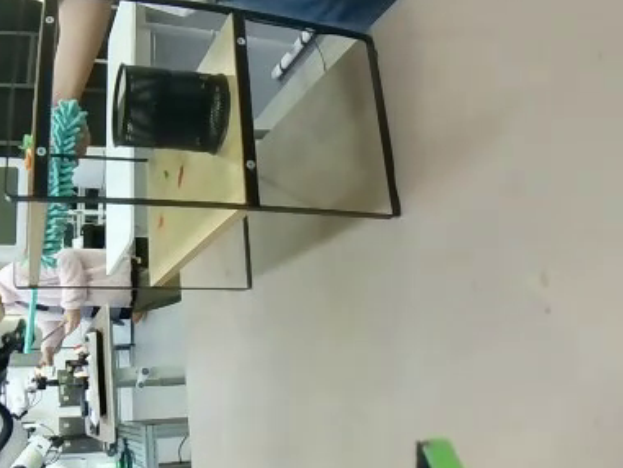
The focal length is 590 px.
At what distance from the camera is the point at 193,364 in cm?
117.5

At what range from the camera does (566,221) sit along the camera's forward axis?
15.46 inches

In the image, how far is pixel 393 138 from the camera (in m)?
0.588

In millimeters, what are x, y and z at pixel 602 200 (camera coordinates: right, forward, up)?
(197, 366, 26)

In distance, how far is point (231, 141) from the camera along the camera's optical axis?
533 millimetres

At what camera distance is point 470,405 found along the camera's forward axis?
471mm

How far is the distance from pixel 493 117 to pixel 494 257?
0.114 m

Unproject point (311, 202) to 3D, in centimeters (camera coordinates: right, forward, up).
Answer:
(0.1, 74.0, 4.0)

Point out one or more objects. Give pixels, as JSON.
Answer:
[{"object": "shelf", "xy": [213, 195]}]

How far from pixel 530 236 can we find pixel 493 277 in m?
0.051

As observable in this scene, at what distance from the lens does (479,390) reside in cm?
46.1

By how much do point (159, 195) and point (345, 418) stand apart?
0.385 meters

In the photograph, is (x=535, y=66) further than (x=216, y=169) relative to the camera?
No

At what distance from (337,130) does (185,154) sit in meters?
0.180

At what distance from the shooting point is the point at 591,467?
1.151ft

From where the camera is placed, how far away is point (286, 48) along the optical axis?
2.651 meters

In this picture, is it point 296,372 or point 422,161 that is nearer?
point 422,161

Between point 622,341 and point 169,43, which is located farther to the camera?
point 169,43
